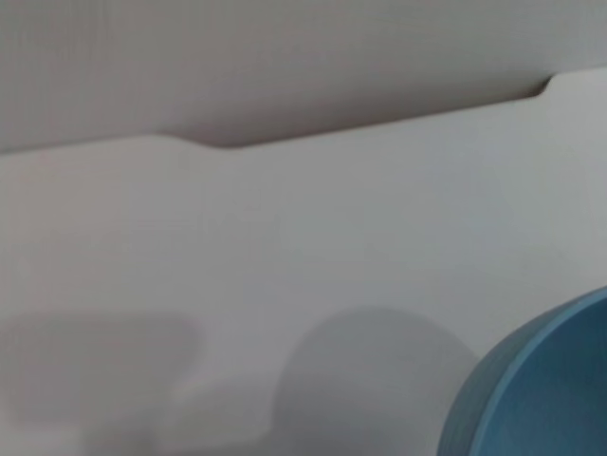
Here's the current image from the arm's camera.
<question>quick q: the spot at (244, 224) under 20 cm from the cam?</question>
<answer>no</answer>
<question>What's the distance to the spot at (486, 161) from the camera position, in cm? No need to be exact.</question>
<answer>Roughly 45 cm.</answer>
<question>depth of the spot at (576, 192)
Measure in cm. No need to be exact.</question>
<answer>The depth is 46 cm.</answer>
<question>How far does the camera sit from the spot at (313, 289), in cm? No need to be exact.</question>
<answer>Roughly 34 cm from the viewpoint.</answer>
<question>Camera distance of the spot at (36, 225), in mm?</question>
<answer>Maybe 325 mm.</answer>
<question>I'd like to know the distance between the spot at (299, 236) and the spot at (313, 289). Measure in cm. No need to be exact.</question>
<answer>Approximately 4 cm.</answer>
